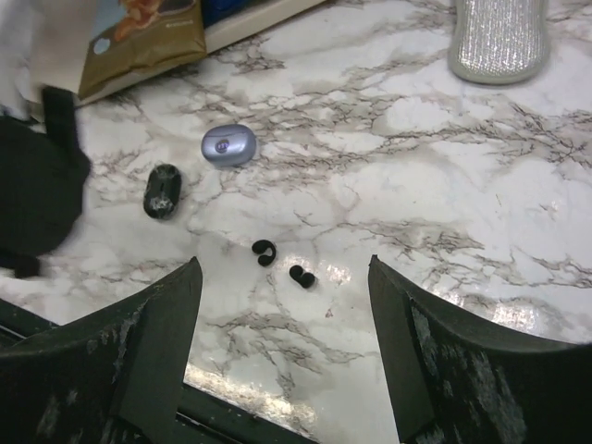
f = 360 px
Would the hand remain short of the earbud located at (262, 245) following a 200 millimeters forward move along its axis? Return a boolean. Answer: False
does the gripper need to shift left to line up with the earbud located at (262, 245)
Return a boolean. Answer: True
